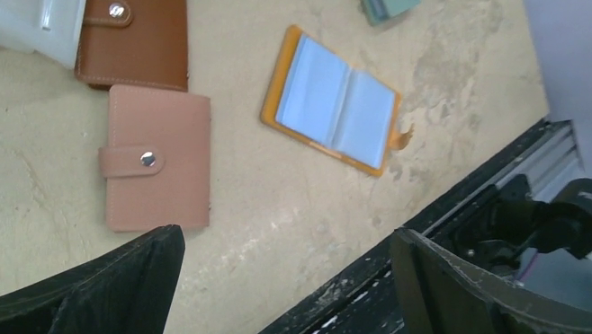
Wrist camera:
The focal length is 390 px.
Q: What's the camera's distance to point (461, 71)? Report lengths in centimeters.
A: Approximately 53.1 cm.
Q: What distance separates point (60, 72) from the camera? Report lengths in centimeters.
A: Roughly 27.8 cm.
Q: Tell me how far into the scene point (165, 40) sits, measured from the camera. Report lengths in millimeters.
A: Its depth is about 300 mm.
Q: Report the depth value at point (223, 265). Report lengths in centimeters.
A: 33.7 cm, roughly.
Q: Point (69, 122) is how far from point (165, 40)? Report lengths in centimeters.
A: 9.2 cm
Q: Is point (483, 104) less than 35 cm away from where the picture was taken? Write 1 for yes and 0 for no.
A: 0
